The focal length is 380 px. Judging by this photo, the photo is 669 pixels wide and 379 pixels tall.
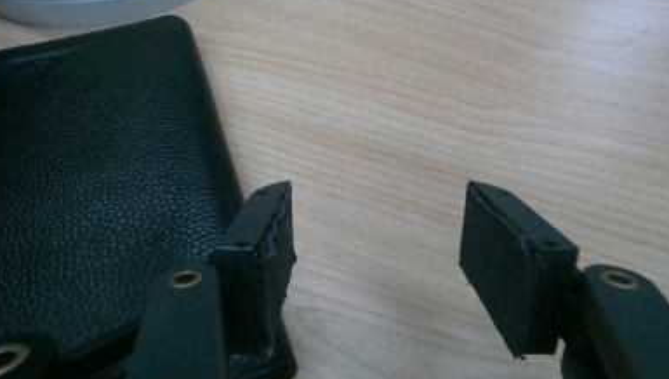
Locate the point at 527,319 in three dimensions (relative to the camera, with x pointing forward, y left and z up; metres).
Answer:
(0.071, -0.037, -0.025)

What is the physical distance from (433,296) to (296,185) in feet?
0.230

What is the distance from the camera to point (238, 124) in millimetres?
180

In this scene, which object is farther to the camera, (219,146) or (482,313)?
(219,146)

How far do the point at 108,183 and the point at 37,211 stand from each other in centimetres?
2.4

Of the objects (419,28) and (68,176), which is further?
(419,28)

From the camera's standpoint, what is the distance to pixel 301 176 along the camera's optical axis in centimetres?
16.2

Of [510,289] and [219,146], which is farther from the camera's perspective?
[219,146]

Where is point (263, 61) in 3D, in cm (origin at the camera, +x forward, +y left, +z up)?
(20.7, 3.9, 7.0)

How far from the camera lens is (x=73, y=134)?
15.3cm

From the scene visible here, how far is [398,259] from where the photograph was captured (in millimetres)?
140

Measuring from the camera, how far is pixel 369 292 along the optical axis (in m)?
0.133

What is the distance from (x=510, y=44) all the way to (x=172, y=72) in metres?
0.185

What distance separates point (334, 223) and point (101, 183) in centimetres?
8.7

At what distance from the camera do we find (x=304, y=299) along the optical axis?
13.2cm

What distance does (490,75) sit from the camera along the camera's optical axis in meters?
0.200

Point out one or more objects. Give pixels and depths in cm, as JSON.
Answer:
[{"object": "wallet", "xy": [91, 186], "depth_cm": 13.9}]

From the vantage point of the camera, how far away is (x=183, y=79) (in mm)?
173
